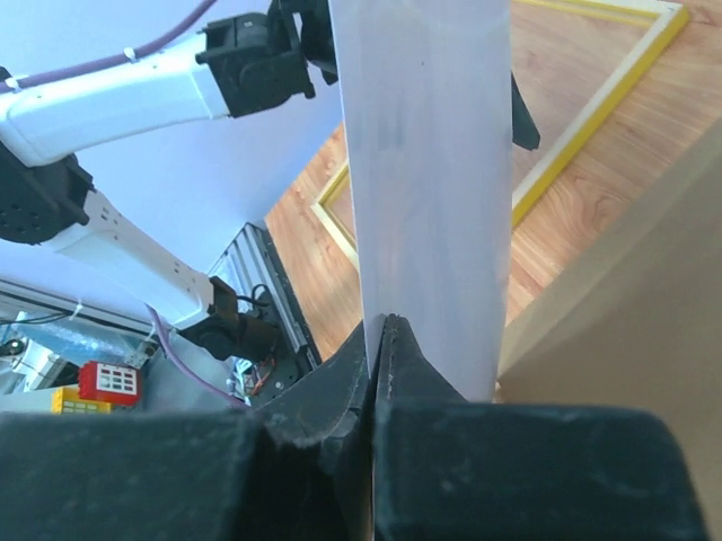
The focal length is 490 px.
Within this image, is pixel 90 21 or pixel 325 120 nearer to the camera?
pixel 90 21

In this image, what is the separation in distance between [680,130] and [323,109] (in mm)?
603

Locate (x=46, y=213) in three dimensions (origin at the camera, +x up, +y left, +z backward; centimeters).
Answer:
(5.1, 28.2, -45.6)

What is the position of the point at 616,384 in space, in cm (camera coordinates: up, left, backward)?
(-8.9, -19.9, -36.2)

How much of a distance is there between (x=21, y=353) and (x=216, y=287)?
1.039 metres

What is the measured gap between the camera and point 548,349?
0.422 metres

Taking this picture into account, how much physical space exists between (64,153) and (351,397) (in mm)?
452

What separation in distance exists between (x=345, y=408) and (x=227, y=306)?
0.605 m

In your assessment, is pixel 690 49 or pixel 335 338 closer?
pixel 690 49

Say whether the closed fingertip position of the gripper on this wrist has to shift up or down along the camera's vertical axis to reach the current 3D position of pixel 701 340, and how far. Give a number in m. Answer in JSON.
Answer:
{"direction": "down", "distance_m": 0.034}

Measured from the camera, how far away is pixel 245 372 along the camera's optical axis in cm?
76.0

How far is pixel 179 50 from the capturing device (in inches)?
16.24

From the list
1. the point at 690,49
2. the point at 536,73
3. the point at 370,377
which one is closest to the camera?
the point at 370,377

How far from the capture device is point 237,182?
912 millimetres

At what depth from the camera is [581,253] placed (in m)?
0.442

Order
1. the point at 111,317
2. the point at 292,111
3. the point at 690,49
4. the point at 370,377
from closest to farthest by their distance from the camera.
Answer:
the point at 370,377 → the point at 690,49 → the point at 292,111 → the point at 111,317

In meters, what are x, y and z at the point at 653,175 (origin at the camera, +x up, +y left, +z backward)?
(0.088, -0.269, -0.422)

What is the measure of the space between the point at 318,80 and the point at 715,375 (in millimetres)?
741

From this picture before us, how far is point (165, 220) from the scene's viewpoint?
2.986ft

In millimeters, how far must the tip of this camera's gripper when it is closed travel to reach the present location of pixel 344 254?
562

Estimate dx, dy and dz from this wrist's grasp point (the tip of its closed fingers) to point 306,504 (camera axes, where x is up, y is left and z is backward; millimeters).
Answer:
(-10, 12, 93)

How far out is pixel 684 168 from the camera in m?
0.399

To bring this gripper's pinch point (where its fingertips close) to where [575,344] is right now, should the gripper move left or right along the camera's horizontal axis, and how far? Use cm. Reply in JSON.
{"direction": "right", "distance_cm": 18.0}

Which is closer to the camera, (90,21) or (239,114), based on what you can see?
(239,114)

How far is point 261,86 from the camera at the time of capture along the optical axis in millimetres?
415

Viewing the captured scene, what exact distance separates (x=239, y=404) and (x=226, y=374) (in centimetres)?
7.9

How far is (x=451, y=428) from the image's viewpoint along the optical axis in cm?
3.3
